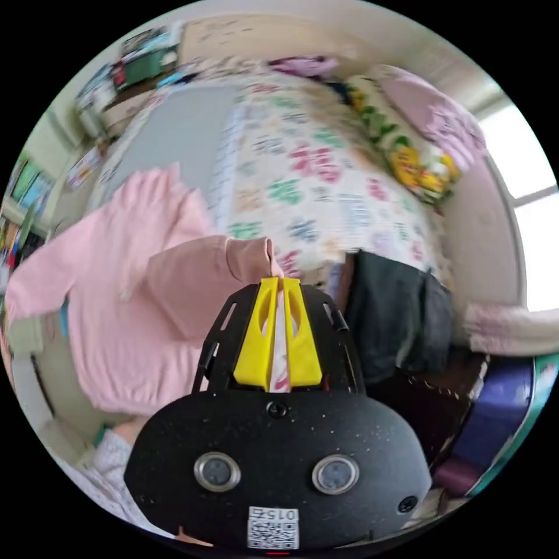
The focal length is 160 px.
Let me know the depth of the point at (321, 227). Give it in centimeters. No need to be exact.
41 centimeters.
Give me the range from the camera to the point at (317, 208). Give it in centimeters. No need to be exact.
42 centimeters.
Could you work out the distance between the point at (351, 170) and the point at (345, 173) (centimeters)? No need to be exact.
4 centimeters.
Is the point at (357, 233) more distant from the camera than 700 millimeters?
No.
